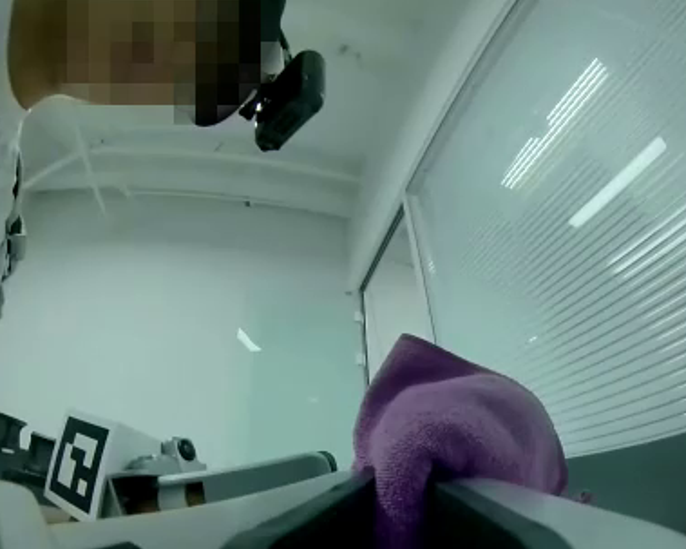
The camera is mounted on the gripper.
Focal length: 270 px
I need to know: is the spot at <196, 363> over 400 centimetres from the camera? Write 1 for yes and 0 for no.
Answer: 0
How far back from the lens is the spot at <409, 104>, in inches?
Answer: About 67.1 inches.
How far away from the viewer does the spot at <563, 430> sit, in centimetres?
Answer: It's 38.1 centimetres away.
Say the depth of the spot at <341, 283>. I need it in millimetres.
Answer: Its depth is about 2398 millimetres.
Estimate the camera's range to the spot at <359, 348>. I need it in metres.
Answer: About 1.993 metres from the camera.
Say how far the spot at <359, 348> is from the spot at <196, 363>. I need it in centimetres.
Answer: Estimated: 119.2 centimetres.
